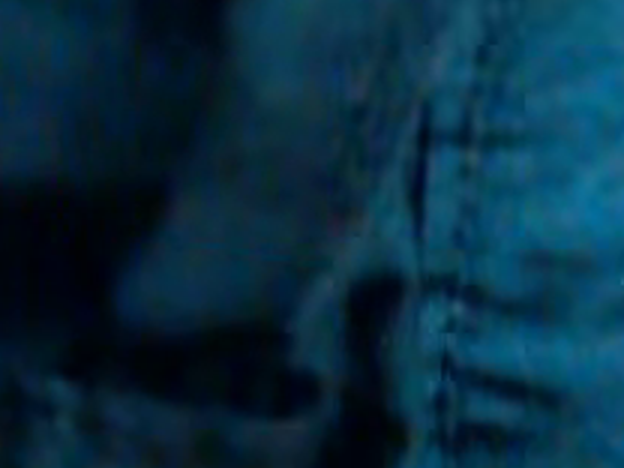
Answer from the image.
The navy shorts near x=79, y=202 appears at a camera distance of 9.2 centimetres.
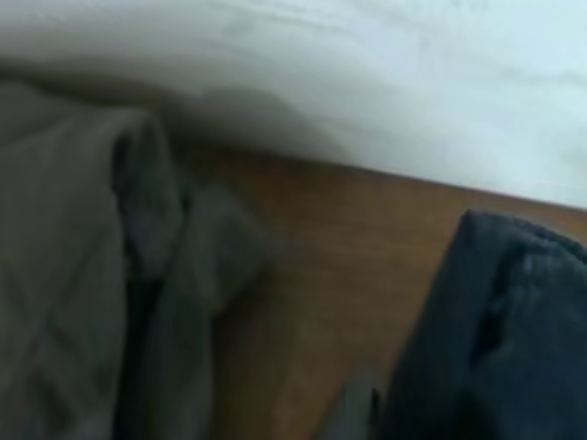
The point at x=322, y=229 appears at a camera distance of 24.2 centimetres.
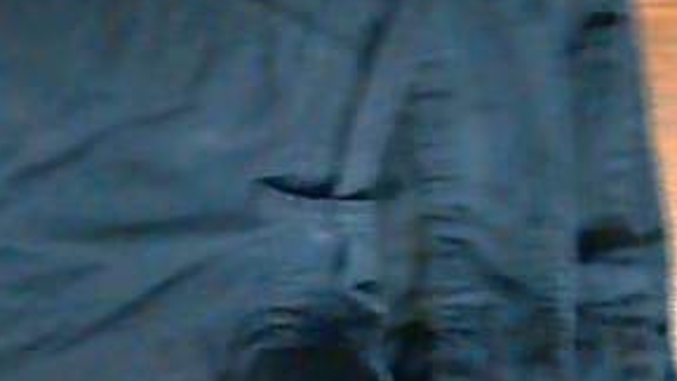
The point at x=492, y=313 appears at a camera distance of 25.2 centimetres.
